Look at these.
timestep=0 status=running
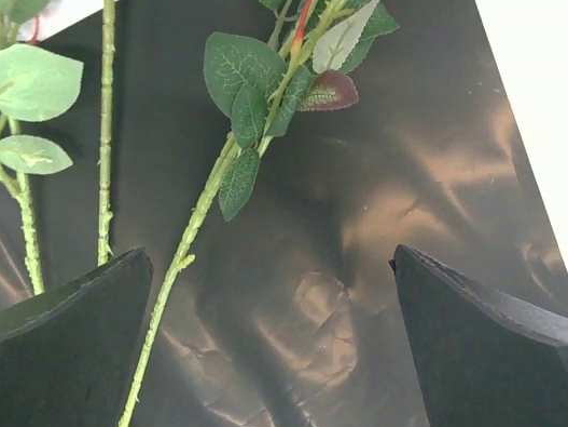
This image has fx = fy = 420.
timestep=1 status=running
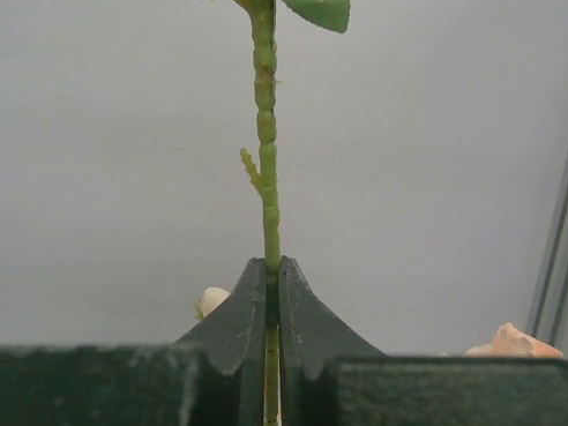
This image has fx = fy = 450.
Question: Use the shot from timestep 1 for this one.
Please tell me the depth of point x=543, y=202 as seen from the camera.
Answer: 54 cm

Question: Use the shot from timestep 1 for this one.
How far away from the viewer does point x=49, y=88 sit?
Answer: 45 cm

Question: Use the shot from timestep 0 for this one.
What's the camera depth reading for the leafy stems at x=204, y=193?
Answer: 20 cm

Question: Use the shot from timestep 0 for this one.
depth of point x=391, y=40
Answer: 19 cm

